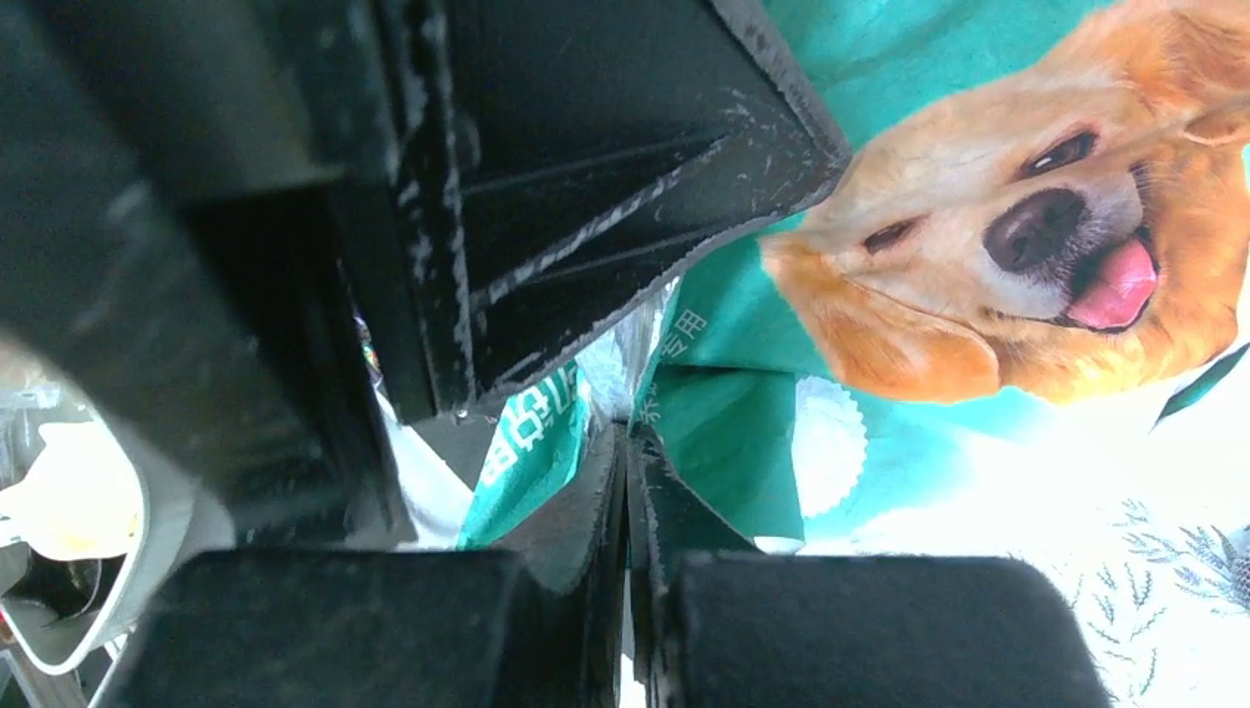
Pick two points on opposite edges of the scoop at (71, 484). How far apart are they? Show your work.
Actual size ≈ 12.6 cm
Endpoints: (71, 424), (71, 559)
Size in pixels = 559 − 424 = 135 px
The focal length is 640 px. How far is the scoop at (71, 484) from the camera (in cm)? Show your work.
Distance from the camera = focal length × actual size / size in pixels = 640 × 12.6 / 135 = 59.7 cm
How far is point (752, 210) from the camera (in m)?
0.110
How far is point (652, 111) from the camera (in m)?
0.080
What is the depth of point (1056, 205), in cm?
14.8
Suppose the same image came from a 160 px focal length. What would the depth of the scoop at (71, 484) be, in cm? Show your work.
Distance from the camera = focal length × actual size / size in pixels = 160 × 12.6 / 135 = 14.9 cm
